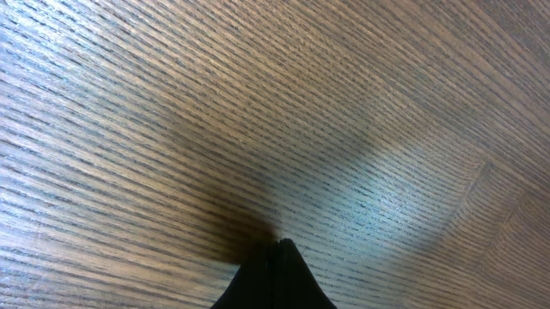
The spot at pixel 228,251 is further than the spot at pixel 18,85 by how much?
2.8 cm
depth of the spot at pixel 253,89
8.5 cm
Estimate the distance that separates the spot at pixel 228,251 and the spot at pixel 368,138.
6.4 cm
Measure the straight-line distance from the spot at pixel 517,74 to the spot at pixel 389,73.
6.7 cm
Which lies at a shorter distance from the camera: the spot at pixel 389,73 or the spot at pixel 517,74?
the spot at pixel 389,73
